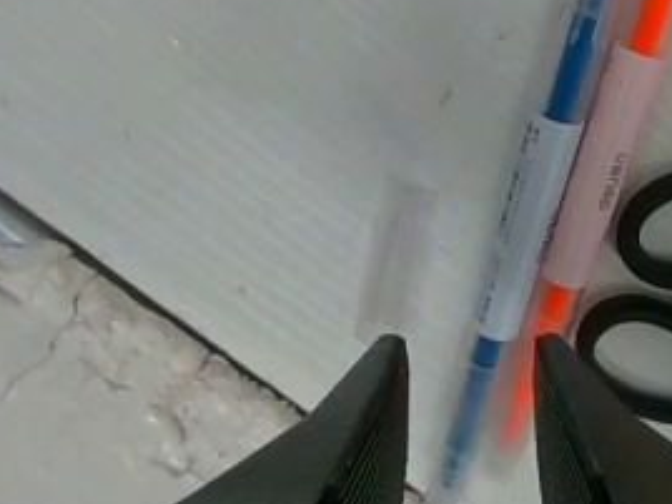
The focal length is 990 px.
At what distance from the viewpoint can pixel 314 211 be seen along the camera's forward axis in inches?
7.73

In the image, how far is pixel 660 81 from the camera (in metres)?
0.17

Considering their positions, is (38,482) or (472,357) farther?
(38,482)

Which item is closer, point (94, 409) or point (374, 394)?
point (374, 394)

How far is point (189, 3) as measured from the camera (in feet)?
0.59

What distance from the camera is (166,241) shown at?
0.674 feet

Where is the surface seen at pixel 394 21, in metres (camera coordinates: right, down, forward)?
(0.011, -0.041, 0.174)

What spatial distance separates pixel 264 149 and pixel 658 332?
3.43 inches

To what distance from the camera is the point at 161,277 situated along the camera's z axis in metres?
0.21

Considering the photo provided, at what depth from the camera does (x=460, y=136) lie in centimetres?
18.3

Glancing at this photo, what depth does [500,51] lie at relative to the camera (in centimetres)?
17.4

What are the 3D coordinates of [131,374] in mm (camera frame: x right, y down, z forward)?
(-42, 26, 218)

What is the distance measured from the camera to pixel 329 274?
0.20m

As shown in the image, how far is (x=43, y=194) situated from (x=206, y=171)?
34mm

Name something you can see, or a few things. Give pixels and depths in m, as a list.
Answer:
- thin blue pen (585, 13): 0.164 m

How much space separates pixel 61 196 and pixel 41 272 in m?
0.02

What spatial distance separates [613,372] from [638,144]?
0.173ft
